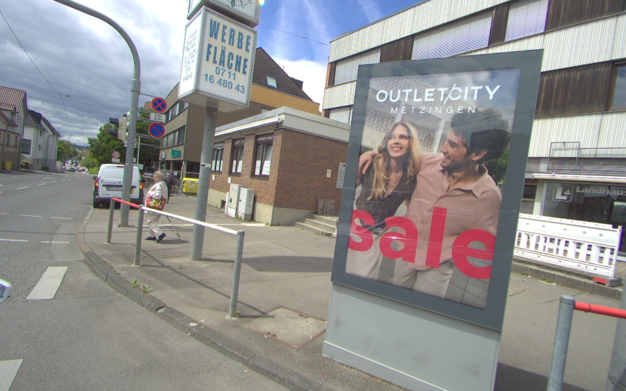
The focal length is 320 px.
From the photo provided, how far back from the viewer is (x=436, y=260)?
2.53 metres

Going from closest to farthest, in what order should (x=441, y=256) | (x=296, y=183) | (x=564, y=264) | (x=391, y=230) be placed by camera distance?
(x=441, y=256) → (x=391, y=230) → (x=564, y=264) → (x=296, y=183)

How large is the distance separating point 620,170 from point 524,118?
36.6 feet

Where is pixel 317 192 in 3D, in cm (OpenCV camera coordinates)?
(12, -45, 1283)

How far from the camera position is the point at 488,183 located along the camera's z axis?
2.39 metres

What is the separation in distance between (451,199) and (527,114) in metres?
0.76

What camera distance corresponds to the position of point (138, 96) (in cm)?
879

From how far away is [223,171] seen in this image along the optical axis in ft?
58.0

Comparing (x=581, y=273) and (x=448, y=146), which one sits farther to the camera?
(x=581, y=273)

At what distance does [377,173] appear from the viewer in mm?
2792

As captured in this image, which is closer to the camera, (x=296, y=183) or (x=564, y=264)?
(x=564, y=264)

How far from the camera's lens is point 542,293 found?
5.82 meters

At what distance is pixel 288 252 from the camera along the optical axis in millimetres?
7362

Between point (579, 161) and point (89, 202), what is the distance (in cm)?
2080

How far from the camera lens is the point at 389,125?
9.07 feet

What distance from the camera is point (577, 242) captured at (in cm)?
669

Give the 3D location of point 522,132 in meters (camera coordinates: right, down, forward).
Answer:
(1.46, -0.49, 2.26)

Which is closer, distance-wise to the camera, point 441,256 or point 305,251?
point 441,256

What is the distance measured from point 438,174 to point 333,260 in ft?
15.2

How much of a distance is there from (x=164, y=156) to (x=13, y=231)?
3280 cm

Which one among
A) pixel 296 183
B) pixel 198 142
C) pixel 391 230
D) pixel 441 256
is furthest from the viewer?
pixel 198 142

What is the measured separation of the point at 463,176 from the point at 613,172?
11.2 m

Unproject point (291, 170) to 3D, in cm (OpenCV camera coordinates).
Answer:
(-86, -121, 1211)
